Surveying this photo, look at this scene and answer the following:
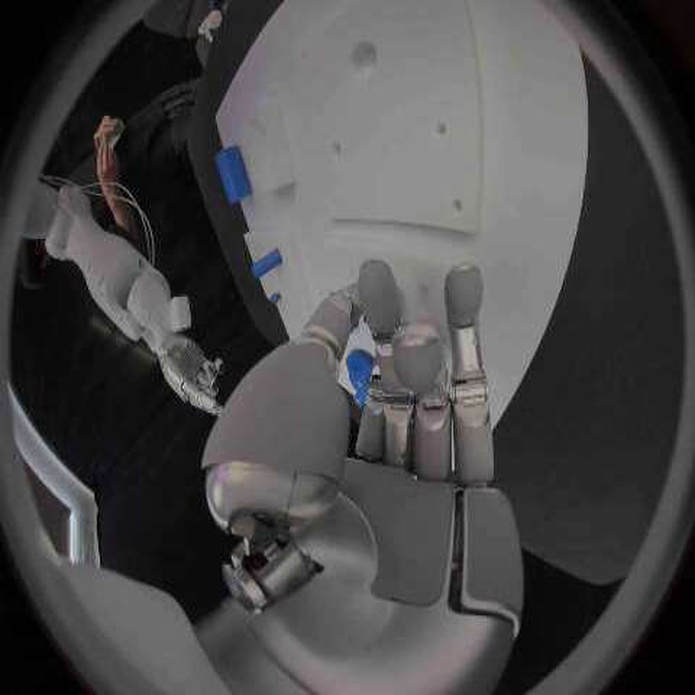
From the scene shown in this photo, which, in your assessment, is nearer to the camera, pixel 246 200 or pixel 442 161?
pixel 442 161

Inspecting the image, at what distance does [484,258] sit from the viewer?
0.094m

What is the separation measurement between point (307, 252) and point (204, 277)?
1.025 m

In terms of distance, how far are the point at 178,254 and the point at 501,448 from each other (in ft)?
4.046

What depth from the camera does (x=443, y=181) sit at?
0.083m

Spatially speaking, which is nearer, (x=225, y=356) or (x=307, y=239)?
(x=307, y=239)

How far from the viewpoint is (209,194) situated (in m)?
0.356

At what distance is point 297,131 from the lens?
12.1 centimetres

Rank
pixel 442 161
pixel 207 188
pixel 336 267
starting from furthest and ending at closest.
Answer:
pixel 207 188
pixel 336 267
pixel 442 161

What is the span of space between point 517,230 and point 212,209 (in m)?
0.592

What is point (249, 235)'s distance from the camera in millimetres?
264

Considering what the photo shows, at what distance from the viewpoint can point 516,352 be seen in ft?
0.344

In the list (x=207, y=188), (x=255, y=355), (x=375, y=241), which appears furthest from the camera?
(x=255, y=355)

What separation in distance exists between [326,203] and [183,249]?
39.56 inches

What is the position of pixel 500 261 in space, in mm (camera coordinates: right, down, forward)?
(83, -38, 88)

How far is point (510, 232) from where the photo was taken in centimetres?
7.7

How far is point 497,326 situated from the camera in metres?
0.107

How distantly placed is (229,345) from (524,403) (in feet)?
4.935

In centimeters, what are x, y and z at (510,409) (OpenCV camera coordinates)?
(13.6, 4.2, 13.4)

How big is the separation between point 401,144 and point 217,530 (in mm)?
952

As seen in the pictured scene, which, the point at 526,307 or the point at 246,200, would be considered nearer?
the point at 526,307

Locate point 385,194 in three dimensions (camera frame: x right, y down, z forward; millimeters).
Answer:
(22, -75, 108)

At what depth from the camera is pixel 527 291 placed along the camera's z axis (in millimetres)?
84
